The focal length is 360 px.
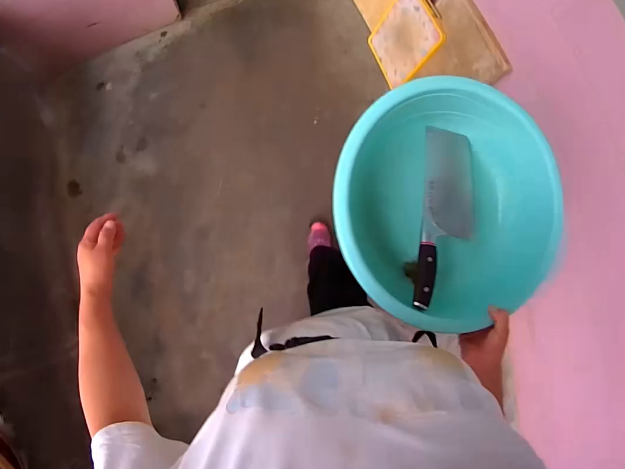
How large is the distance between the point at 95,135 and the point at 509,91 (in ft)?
7.163

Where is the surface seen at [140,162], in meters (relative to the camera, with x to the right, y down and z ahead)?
(-0.744, -0.308, 1.416)

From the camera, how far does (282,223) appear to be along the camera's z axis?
1.372 metres

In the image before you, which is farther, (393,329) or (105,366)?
(393,329)

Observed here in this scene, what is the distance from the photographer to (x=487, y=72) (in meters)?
0.949

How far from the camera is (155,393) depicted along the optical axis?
1312 millimetres

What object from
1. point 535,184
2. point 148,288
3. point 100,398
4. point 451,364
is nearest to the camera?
point 451,364

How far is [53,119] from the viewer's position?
1336 millimetres

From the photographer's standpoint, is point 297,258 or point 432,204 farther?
point 297,258

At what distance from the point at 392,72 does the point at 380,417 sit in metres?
1.433

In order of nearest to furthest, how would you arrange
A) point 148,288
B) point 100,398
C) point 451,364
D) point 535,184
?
1. point 451,364
2. point 100,398
3. point 535,184
4. point 148,288

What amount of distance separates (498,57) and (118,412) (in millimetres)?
1211

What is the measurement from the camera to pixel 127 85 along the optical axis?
138.8 centimetres

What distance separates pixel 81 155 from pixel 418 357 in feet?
5.372

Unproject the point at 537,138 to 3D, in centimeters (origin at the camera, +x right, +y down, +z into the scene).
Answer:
(36.8, -14.6, 48.6)

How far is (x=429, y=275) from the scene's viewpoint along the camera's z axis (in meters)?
0.519

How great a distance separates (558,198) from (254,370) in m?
0.526

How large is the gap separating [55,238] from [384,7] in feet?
5.629

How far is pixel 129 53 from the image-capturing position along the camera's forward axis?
1.392 m

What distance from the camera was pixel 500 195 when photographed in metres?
0.606

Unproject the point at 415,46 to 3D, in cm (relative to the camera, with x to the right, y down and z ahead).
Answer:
(40.5, -69.9, 119.3)

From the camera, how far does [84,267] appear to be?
1.444ft

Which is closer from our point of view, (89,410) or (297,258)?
(89,410)
